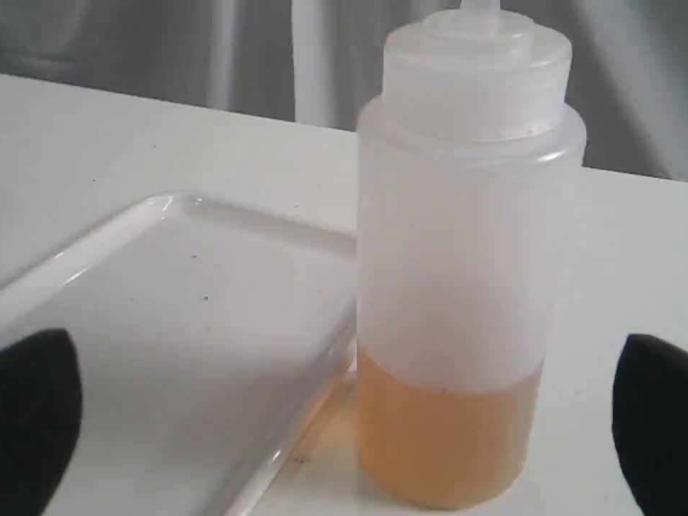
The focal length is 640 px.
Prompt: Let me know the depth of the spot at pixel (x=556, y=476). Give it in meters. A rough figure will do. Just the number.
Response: 0.27

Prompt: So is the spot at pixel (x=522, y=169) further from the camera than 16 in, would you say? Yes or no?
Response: No

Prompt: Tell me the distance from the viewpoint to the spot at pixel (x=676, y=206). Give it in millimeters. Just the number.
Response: 483

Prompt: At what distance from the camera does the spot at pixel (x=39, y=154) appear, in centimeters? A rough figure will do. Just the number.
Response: 49

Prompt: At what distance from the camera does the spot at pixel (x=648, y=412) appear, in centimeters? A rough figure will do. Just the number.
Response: 10

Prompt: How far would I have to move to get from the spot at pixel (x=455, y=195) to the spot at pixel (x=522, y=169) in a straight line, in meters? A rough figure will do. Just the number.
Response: 0.02

